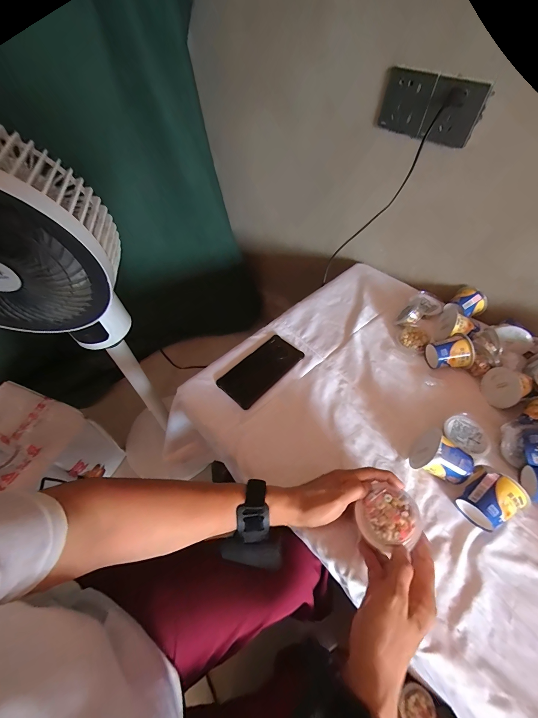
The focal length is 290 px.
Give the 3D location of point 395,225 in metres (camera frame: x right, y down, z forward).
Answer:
(0.285, -0.300, 0.662)

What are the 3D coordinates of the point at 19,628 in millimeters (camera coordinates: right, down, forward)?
(-170, 183, 200)

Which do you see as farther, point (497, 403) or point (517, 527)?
point (497, 403)

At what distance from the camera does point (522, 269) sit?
600mm

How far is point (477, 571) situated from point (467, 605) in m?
0.042

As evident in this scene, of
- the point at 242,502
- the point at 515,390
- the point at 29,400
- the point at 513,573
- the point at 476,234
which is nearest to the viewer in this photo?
the point at 242,502

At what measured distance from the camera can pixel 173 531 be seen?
30.3 centimetres

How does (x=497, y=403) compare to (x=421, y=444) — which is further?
(x=497, y=403)

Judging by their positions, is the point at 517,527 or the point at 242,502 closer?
the point at 242,502

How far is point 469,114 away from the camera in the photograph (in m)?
0.501

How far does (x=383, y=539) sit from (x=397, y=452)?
0.175 meters

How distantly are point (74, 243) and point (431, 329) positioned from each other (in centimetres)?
65.3

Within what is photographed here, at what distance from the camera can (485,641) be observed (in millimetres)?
328

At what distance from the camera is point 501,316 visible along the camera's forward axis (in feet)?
2.129

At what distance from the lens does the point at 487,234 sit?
2.008 ft

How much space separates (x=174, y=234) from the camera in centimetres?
123.9

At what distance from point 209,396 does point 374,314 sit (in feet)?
1.328

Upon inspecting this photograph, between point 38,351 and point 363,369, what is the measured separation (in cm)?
102.3

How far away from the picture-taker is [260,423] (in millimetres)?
462

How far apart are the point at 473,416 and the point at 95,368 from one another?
3.677 ft

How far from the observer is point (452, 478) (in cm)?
40.9

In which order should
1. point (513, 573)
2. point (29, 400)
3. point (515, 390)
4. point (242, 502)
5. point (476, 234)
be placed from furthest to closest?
point (29, 400) > point (476, 234) > point (515, 390) > point (513, 573) > point (242, 502)

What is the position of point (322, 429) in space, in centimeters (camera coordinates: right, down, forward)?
(8.4, 11.1, 46.4)
